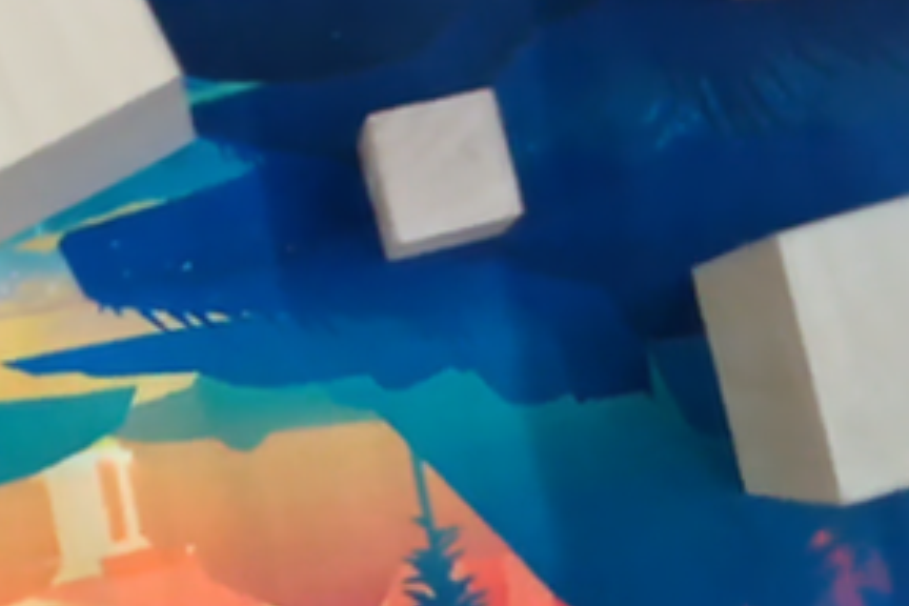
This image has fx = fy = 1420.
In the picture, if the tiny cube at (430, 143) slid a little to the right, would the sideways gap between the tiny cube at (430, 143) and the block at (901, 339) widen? no
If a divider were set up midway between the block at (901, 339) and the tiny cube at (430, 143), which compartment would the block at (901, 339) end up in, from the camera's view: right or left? right
